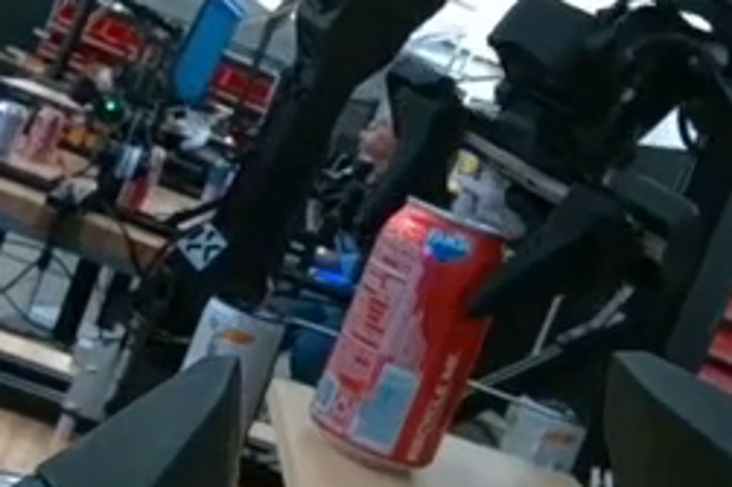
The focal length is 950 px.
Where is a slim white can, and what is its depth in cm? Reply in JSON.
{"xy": [240, 333], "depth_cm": 65.6}
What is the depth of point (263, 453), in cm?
76.8
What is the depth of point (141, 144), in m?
2.057
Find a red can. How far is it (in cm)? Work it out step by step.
Pixel: (389, 389)
Edges: (347, 311), (474, 363)
Size in pixels = √((474 − 347)² + (363 − 311)²) = 137 px
True size ≈ 6.7 cm
Distance from the camera = focal length × true size ÷ size in pixels = 950 × 6.7 ÷ 137 = 46.5 cm
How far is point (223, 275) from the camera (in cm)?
71.4
